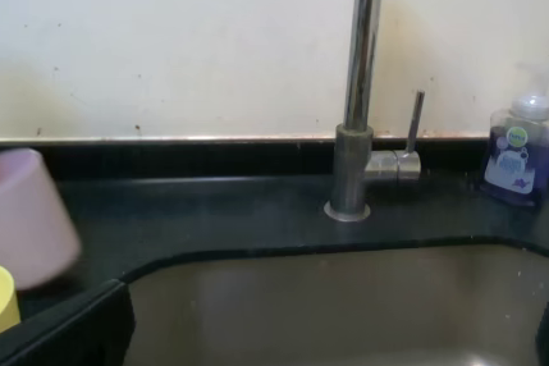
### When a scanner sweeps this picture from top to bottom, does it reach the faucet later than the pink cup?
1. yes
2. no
2. no

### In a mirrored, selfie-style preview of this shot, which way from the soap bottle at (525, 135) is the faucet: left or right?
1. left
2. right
2. right

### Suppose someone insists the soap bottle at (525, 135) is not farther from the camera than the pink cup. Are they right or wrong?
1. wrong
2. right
1. wrong

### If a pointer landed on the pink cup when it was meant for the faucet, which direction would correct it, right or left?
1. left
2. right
2. right

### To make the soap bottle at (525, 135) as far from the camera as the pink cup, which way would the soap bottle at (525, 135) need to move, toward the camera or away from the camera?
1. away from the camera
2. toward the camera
2. toward the camera

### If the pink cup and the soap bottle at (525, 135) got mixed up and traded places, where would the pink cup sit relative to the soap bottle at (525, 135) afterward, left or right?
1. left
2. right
2. right

